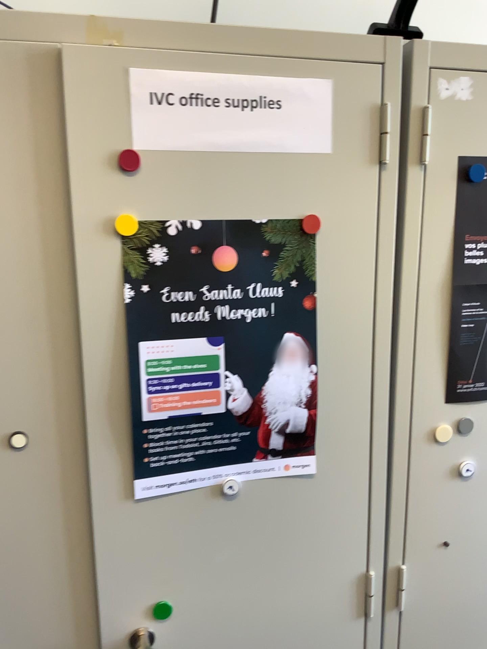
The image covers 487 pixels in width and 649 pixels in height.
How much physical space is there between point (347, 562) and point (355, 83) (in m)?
0.81

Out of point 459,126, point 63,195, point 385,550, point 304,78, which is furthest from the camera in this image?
point 385,550

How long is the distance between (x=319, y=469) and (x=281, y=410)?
0.14 metres

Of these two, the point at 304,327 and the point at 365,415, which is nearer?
the point at 304,327

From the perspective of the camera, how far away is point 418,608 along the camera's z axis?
1021 millimetres

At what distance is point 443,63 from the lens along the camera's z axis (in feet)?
2.80

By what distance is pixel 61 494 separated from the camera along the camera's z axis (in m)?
0.82

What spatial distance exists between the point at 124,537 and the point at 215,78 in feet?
2.30

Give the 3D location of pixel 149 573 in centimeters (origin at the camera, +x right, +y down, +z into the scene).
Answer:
(-15, 41, 87)

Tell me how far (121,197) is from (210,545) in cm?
57

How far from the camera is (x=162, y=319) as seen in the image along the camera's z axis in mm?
796

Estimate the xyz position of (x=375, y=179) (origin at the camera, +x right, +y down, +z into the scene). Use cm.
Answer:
(21, -22, 86)

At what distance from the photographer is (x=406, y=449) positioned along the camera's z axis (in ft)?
3.14

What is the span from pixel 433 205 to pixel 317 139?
0.23 metres

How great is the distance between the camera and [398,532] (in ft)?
3.23

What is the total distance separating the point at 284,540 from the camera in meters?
0.92

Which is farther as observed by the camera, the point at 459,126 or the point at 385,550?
the point at 385,550

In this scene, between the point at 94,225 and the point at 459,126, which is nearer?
the point at 94,225

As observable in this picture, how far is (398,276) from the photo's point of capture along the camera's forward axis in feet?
2.98

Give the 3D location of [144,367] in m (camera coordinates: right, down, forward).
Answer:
(-0.14, 0.07, 0.80)

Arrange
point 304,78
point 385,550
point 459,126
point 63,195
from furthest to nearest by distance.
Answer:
1. point 385,550
2. point 459,126
3. point 304,78
4. point 63,195

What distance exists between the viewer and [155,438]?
0.82 meters

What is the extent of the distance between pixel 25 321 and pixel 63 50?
0.37 m
